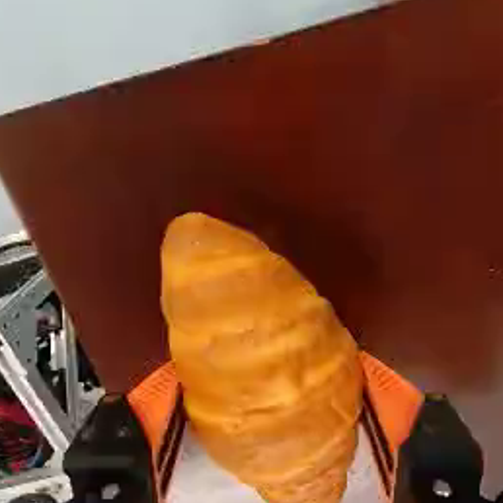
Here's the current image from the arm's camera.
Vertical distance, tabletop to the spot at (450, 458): 0.075 m
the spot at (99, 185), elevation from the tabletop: 0.000 m
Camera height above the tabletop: 0.170 m
